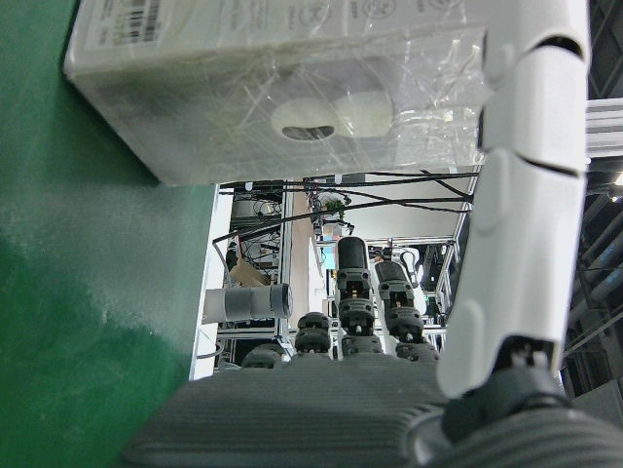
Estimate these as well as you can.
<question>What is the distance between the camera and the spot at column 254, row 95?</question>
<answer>14.7 centimeters</answer>
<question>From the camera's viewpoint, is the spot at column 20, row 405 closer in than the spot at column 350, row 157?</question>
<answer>yes</answer>
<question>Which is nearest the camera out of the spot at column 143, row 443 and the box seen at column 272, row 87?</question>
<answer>the spot at column 143, row 443</answer>
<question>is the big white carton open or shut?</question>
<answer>shut</answer>
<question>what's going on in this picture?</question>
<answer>a dark robot hand with a white finger is close to a plastic-wrapped white box on a green surface, with a cluttered workspace behind it, all seen sideways.</answer>
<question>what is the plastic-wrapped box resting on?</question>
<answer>it's on a green surface.</answer>
